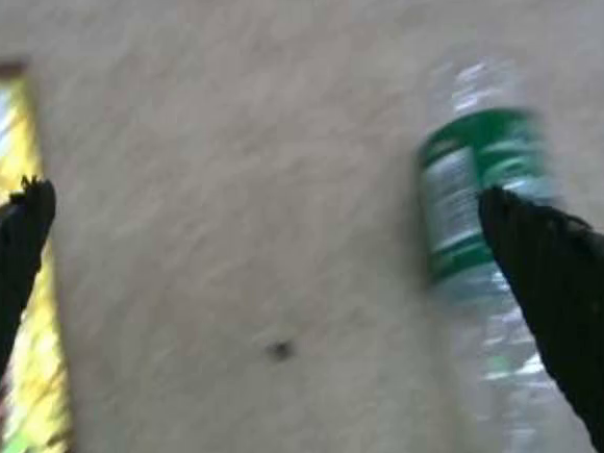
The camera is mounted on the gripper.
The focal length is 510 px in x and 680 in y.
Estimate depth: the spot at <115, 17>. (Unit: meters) 0.293 m
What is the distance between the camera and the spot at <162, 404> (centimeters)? 22.3 cm
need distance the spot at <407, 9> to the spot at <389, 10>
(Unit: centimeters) 1.4 cm
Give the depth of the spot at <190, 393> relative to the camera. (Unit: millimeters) 229 mm
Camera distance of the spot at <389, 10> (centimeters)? 35.7 cm
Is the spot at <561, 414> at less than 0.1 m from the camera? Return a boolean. false
